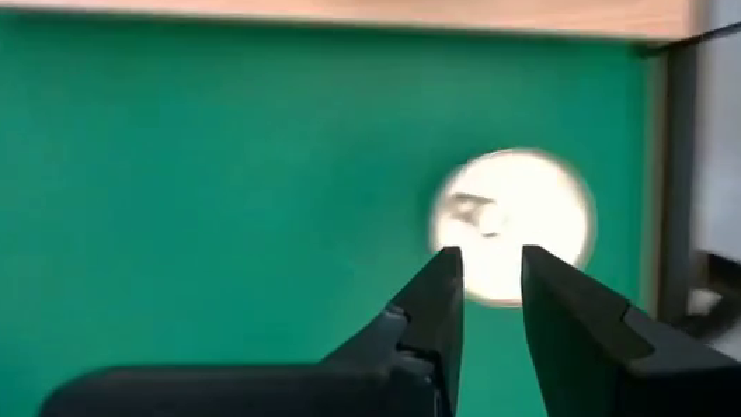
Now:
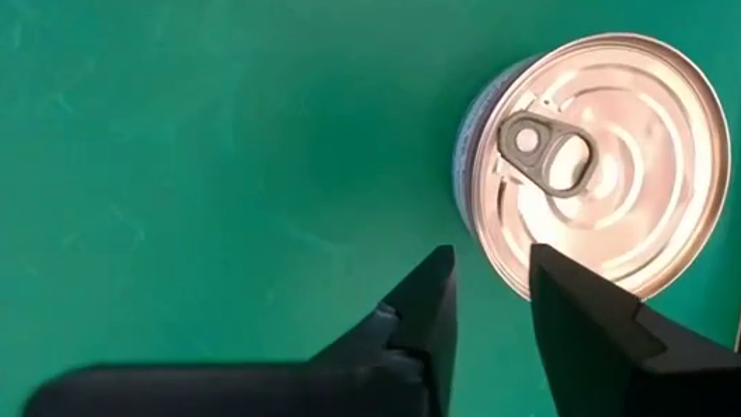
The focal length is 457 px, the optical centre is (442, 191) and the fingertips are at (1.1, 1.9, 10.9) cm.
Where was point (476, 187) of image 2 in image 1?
[437, 231]
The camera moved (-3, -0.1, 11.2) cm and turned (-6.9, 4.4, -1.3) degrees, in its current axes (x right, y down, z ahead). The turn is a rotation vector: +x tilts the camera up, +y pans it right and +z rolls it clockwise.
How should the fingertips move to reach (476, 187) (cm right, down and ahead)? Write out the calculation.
Same point in image 1: (437, 231)
Lens distortion: small
Without the rotation = (437, 231) rotated by (6.9, -4.4, 1.3) degrees = (402, 175)
Parallax in x = 402 - 476 = -74 px
Pixels from centre = 402 - 442 = -40 px
Depth = (focal length · move right - pixels from centre · move ahead) / parallax = (457 · (-3) - (-40) · 11.2) / (-74) = (-1371 - (-448)) / (-74) = -923 / (-74) = 12.5 cm
Right of the camera = (x - centre x) · depth / focal length = (476 - 442) · 12.5 / 457 = 0.9 cm
Down from the camera = (y - centre y) · depth / focal length = (187 - 191) · 12.5 / 457 = -0.1 cm
From the fingertips = (right, down, depth) - fingertips = (0.9, -0.1, 12.5) - (1.1, 1.9, 10.9) = (-0.2, -2.0, 1.6) cm
Between the fingers? no
